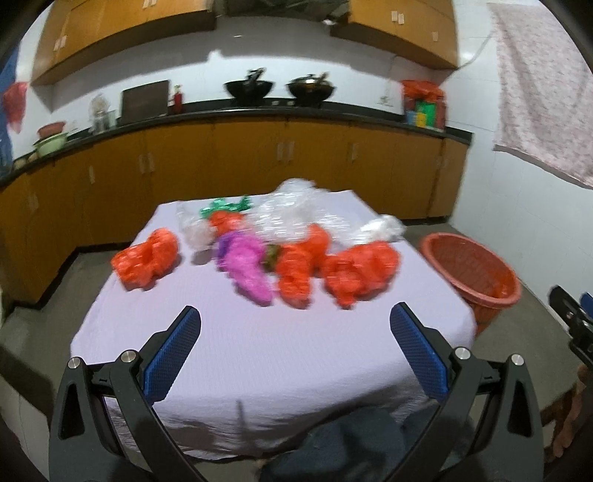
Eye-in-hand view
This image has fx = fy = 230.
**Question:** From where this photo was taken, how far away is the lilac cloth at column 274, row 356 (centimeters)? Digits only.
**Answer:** 21.0

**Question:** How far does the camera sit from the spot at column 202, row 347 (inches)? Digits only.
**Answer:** 8.3

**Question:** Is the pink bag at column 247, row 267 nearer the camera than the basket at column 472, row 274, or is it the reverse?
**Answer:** pink bag

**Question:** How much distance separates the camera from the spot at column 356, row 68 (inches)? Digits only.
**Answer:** 56.0

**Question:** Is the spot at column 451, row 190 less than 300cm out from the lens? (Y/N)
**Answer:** Y

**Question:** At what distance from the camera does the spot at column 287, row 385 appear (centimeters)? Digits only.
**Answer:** 18.2

